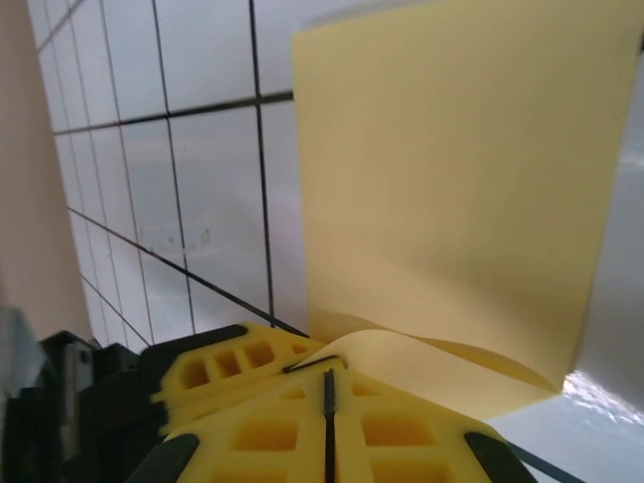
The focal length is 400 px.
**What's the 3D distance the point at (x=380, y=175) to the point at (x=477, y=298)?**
Around 4.7 cm

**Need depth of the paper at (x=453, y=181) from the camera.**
Around 10.6 cm

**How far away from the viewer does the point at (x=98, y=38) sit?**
Around 31.2 cm

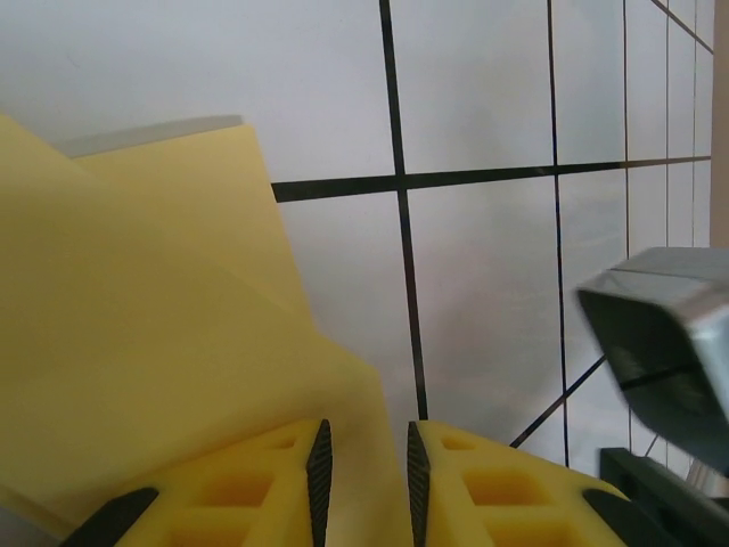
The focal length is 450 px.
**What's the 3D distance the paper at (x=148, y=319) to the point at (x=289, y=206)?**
Around 3.6 cm

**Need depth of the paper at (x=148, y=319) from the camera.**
Around 7.0 cm

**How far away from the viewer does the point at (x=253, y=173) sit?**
Around 8.6 cm

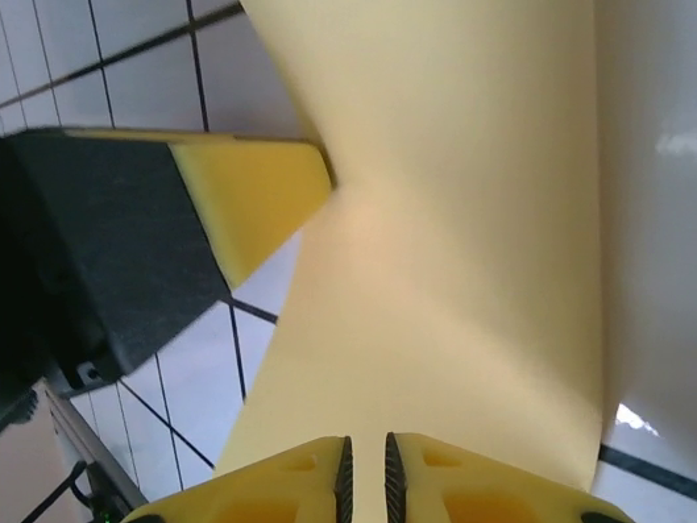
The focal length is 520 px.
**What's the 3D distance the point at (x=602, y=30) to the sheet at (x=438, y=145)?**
Around 3.9 cm

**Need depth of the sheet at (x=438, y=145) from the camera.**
Around 11.2 cm

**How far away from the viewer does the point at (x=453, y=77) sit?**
Around 10.5 cm

